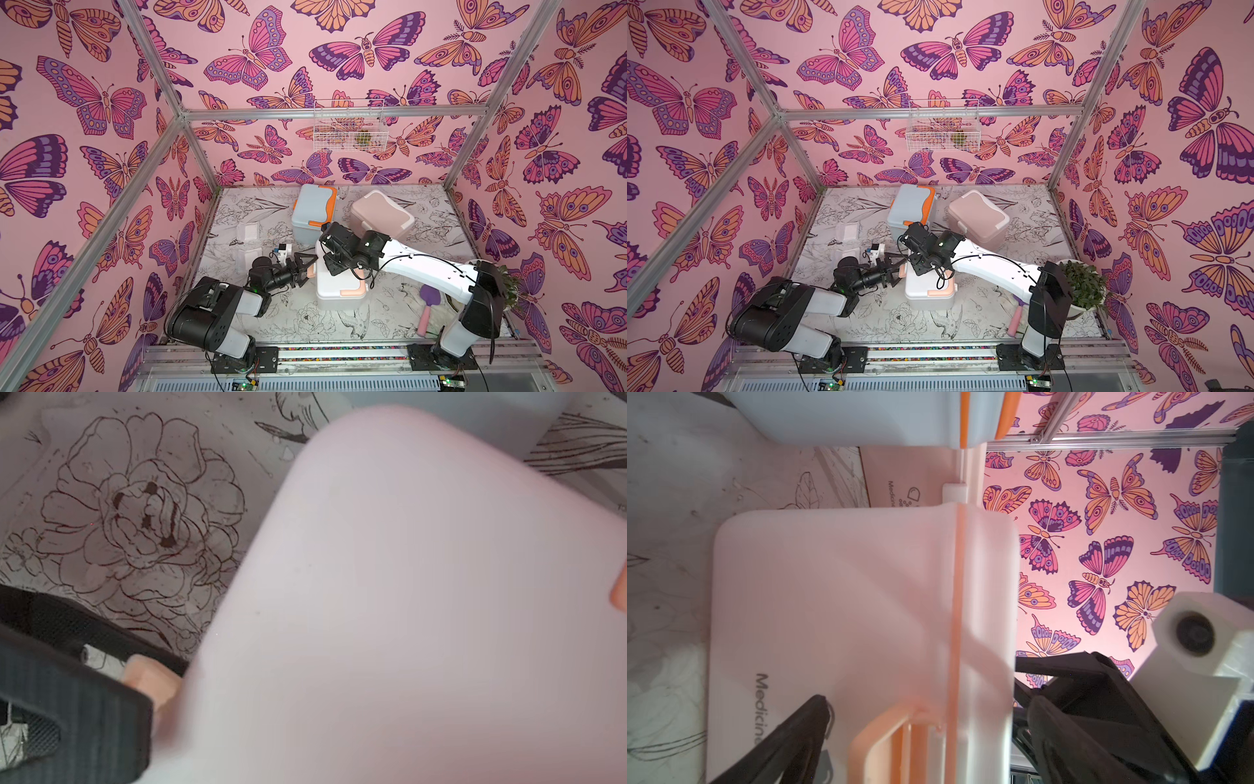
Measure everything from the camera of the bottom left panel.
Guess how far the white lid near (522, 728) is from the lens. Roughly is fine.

9 centimetres

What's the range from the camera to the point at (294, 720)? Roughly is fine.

10 centimetres

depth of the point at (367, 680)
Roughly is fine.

10 centimetres

